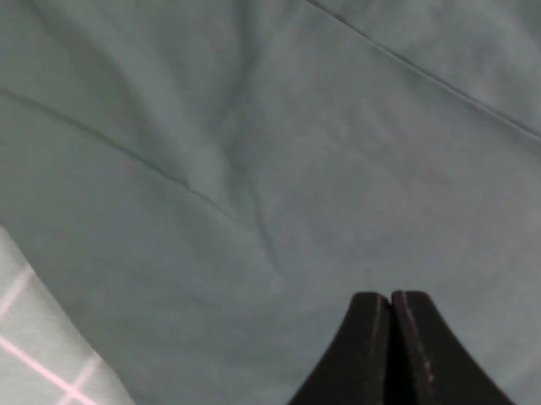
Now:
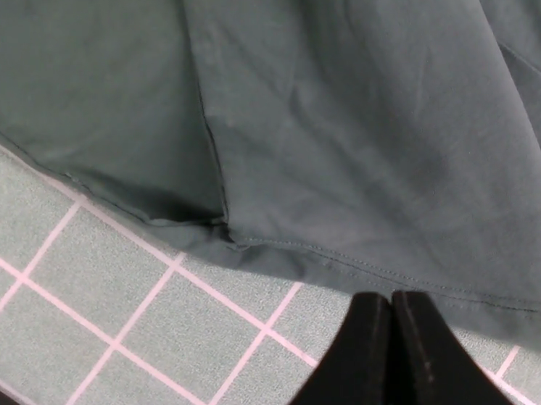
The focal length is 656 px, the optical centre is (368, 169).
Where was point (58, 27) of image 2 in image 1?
[107, 140]
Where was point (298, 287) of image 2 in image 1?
hidden
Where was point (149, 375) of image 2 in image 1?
out of view
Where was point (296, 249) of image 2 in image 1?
hidden
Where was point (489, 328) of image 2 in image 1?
out of view
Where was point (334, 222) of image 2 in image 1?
hidden
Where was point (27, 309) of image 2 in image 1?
out of view
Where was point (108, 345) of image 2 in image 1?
out of view
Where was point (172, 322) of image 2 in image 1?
out of view
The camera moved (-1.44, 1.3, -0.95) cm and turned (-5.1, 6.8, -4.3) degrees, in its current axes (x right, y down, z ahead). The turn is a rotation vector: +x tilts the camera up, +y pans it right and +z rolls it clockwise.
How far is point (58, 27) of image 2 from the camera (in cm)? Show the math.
Match in image 1: (107, 140)
Lens distortion: small
Corrected for the turn = (107, 140) rotated by (5.1, -6.8, 4.3) degrees = (14, 54)
Parallax in x = 14 − 58 = -44 px
Pixels from centre = 14 − 368 = -354 px
Depth = (focal length × move right − pixels from centre × move ahead) / parallax = (656 × (-1.44) − (-354) × (-0.95)) / (-44) = (-944.64 − 336.3) / (-44) = -1280.94 / (-44) = 29.1 cm
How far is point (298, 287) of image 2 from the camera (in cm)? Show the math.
Match in image 1: hidden, so can't triangulate
Depth by eye ≈ 28.9 cm
